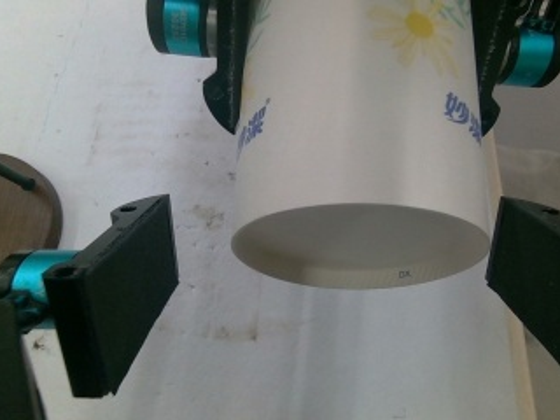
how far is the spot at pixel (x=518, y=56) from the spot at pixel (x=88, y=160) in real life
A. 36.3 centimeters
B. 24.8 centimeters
B
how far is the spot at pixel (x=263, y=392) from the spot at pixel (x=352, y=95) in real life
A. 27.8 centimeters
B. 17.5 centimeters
B
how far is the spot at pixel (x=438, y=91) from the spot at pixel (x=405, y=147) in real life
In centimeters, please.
1.5 centimeters
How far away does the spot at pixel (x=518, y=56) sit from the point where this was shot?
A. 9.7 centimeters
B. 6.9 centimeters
A
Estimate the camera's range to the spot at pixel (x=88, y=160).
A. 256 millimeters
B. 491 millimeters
A
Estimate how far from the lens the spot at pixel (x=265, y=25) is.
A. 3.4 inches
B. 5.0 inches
A
